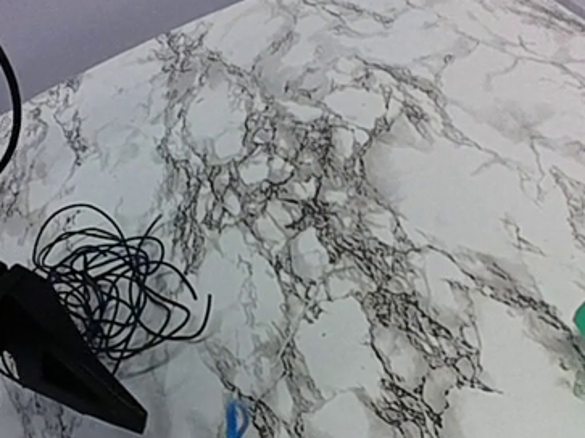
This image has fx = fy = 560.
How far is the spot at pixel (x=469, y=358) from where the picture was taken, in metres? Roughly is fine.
roughly 0.27m
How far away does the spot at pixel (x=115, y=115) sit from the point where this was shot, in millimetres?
roughly 506mm
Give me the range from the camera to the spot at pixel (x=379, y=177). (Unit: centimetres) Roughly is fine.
roughly 37cm
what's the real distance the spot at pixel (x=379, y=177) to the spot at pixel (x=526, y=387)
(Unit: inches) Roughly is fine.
roughly 7in
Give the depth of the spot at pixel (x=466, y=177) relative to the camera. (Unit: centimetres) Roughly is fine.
roughly 35cm
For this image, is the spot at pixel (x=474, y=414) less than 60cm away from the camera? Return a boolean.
true
